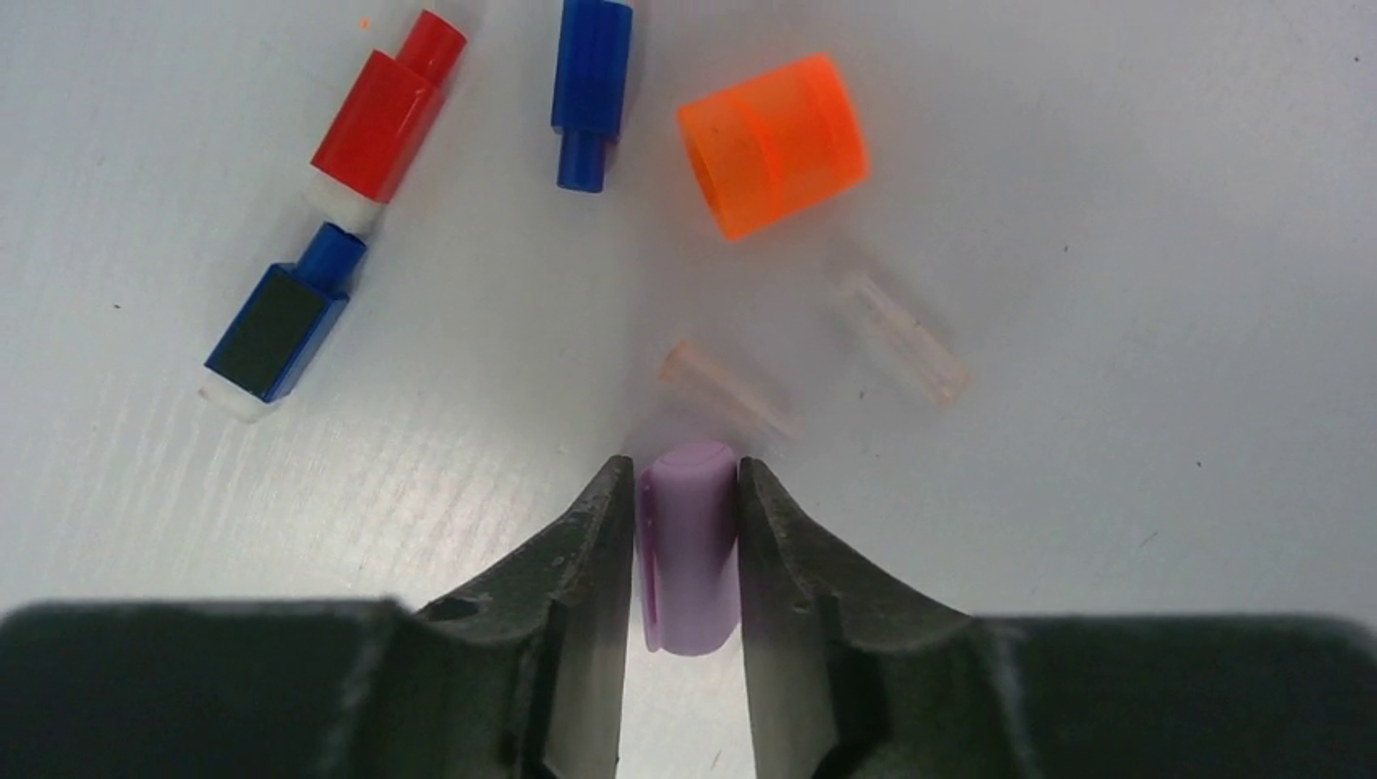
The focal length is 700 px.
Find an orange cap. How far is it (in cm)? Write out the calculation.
Position in the image: (772, 133)
Edges: (697, 177), (855, 115)
Size in the image = sqrt((855 - 697)^2 + (177 - 115)^2) = 170 px
Real size ≈ 3.2 cm
Depth = focal length * real size / size in the image = 700 * 3.2 / 170 = 13.2 cm
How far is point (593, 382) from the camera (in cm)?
14.8
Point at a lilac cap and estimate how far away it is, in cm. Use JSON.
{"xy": [686, 523], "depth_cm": 13.4}
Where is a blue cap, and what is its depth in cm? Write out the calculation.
Position in the image: (600, 64)
Edges: (553, 91), (623, 99)
Size in the image = sqrt((623 - 553)^2 + (99 - 91)^2) = 70 px
Real size ≈ 1.3 cm
Depth = focal length * real size / size in the image = 700 * 1.3 / 70 = 13.0 cm
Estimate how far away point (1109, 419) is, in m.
0.162
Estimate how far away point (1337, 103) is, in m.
0.154
